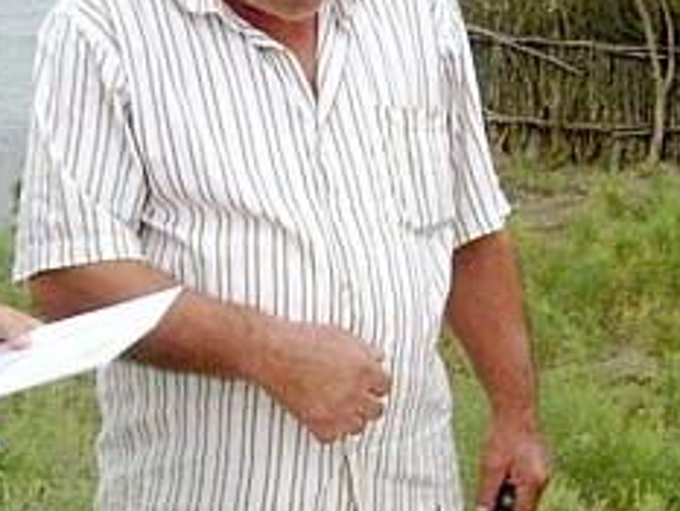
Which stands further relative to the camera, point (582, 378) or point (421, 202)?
point (582, 378)

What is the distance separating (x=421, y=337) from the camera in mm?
2816

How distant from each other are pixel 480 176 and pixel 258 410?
0.44 metres

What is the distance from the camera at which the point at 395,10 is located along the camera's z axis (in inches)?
114

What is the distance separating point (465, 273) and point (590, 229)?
7.81 m

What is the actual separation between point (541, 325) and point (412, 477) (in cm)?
588

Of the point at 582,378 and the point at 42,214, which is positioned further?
the point at 582,378

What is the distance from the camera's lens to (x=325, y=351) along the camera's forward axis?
2.60 metres

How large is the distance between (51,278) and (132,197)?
0.13 metres

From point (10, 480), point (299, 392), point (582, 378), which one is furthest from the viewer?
point (582, 378)

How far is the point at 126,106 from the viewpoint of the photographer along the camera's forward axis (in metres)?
2.72

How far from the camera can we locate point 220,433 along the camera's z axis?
2.77 meters

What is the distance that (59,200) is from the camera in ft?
8.76

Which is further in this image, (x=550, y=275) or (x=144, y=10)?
(x=550, y=275)

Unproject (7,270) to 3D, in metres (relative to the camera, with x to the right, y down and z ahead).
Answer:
(-1.33, 0.06, 9.50)

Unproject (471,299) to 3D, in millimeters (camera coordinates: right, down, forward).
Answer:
(169, 56, 3048)

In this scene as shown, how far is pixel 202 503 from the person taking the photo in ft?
9.14

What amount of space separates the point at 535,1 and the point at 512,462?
1044 cm

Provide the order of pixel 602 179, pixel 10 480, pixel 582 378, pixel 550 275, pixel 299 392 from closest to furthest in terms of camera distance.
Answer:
pixel 299 392
pixel 10 480
pixel 582 378
pixel 550 275
pixel 602 179

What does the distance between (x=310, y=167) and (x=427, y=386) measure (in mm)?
312

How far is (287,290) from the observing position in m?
2.71

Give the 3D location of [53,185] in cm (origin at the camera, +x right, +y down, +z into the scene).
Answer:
(-32, -8, 268)

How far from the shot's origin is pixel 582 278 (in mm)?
9382
